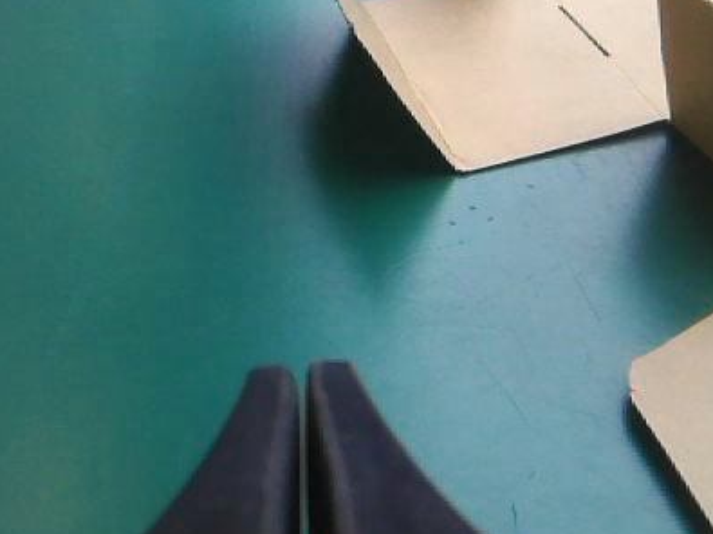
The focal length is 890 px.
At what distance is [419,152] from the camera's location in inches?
17.03

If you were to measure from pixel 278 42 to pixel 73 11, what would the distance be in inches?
6.12

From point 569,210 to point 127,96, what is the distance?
252 millimetres

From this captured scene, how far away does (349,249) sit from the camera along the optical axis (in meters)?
0.387

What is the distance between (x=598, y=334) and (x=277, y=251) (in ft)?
0.447

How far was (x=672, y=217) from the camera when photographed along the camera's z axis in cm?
38.6

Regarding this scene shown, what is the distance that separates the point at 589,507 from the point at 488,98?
0.757 feet

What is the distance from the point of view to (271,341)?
1.159ft

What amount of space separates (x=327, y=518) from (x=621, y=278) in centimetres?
29.3

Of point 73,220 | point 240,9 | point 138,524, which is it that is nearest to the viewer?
point 138,524

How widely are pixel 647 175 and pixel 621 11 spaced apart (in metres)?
0.145

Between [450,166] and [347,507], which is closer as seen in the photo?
[347,507]

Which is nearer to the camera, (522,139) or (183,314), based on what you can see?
(183,314)

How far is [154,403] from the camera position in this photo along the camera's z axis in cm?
33.7

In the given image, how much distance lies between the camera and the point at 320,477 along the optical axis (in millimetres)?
95

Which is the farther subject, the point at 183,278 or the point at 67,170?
the point at 67,170

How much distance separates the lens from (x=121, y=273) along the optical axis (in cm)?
38.9

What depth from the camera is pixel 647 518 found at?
29.1cm

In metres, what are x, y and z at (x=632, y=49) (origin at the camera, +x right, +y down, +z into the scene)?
(0.146, -0.116, 0.479)

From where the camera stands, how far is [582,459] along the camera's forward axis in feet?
1.008

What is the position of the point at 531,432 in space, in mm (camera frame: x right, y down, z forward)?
(59, 56, 316)

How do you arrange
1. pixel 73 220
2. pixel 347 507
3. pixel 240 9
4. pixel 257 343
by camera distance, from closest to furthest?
pixel 347 507, pixel 257 343, pixel 73 220, pixel 240 9

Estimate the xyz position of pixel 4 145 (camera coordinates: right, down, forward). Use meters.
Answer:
(-0.189, -0.065, 0.466)
